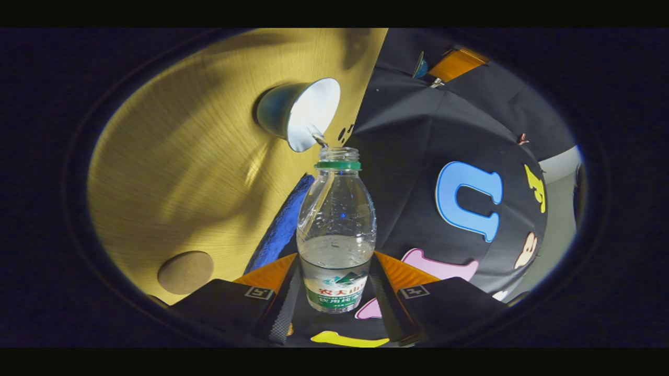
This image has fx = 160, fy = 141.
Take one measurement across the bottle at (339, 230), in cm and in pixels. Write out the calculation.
True span ≈ 6.0 cm
Opposite edges: (297, 230), (376, 230)
Span in the image = 376 - 297 = 79 px
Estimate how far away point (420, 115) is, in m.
0.456
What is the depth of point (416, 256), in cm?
38.9
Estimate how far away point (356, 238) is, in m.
0.108
